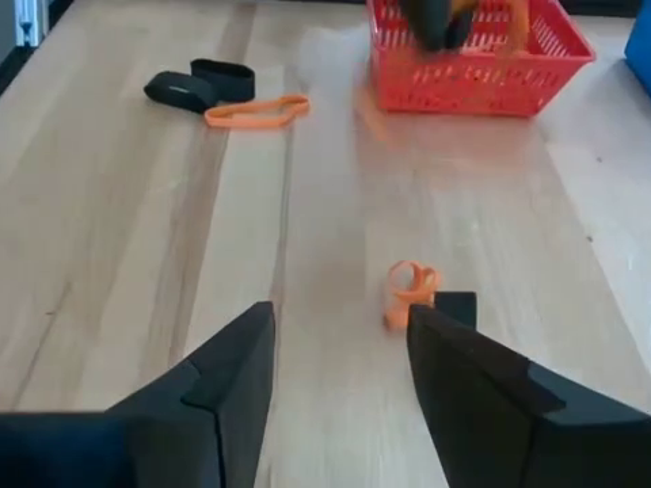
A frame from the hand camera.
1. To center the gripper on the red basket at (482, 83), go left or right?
right
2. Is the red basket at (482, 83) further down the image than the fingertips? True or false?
false
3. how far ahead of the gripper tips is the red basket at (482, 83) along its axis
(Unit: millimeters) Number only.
240
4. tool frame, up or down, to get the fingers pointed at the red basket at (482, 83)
up
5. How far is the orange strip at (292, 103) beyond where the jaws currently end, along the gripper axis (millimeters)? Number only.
266
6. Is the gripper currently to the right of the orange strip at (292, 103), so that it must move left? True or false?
true
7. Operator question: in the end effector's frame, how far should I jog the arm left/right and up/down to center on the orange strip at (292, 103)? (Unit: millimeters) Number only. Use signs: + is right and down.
-19, -40
